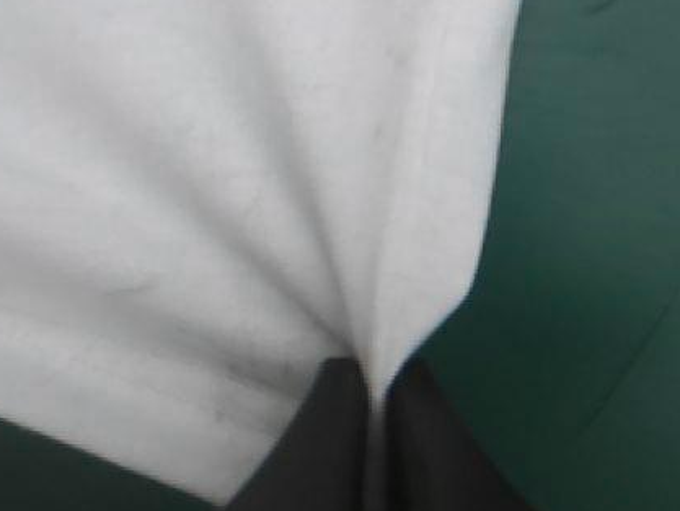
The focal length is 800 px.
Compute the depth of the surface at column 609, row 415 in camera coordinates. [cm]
17.8 cm

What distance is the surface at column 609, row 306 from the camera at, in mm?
175 mm

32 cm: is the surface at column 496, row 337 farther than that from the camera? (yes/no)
no

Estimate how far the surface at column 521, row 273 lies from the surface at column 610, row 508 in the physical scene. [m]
0.056 m

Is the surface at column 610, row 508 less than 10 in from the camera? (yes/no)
yes

